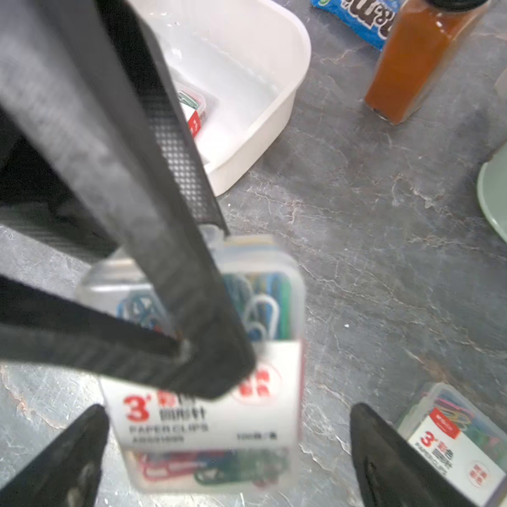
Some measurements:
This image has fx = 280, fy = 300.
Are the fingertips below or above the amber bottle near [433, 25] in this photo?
below
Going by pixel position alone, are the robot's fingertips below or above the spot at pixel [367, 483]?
above
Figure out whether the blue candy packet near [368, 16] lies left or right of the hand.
right
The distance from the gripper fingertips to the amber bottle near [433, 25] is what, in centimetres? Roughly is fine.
24 centimetres
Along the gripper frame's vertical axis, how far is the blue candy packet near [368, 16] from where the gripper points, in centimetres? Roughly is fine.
up: 15 centimetres
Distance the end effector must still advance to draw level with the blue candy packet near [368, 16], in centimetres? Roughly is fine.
27 centimetres
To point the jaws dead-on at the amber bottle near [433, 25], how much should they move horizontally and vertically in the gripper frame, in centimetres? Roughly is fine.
right: 13 centimetres, up: 13 centimetres
